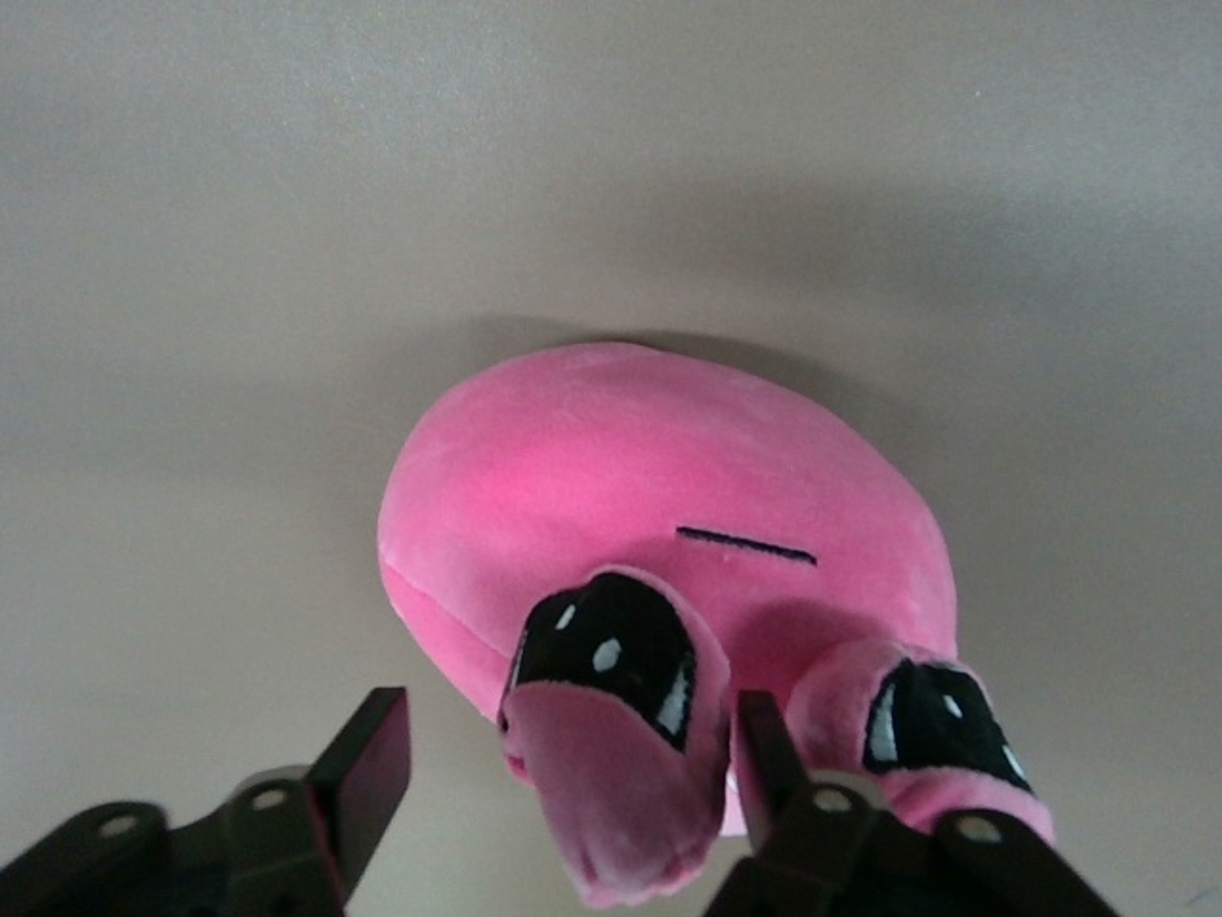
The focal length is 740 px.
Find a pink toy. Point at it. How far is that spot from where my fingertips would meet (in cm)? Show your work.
Where the fingertips would meet: at (570, 746), depth ≈ 16.4 cm
Pink toy: at (631, 533), depth ≈ 17.5 cm
Forward = object depth − fingertip depth = 17.5 − 16.4 = 1.1 cm
Right of the fingertips ≈ 1.4 cm
Down from the fingertips ≈ -4.6 cm
Straight-line distance = √(forward² + right² + down²) = √(1.1² + 1.4² + (-4.6)²) = 4.9 cm
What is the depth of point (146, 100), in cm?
25.8
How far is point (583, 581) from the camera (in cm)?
17.4
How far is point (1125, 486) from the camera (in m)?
0.31
